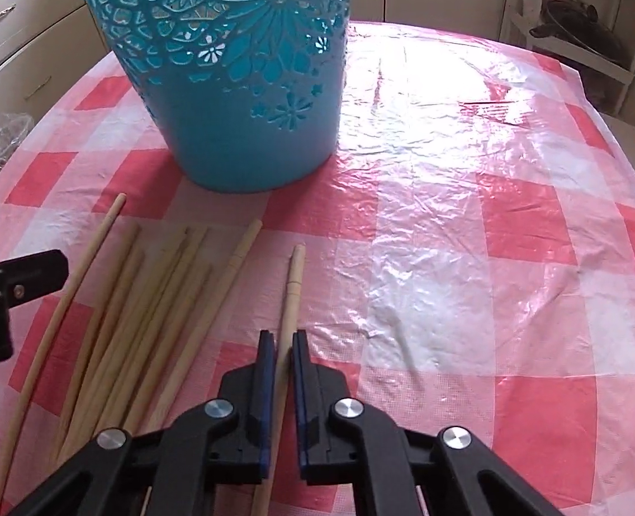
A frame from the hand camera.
How far is the basket at pixel (229, 51) from me, looking through this camera in cm? A rough figure will do.
10
Please determine how far apart the basket at pixel (229, 51) and the spot at pixel (226, 241) are. In cm, please. A rough figure will do.
9
how far away is the table at pixel (481, 274) from the camera in this shot
In cm, please. A rough figure will do.
14
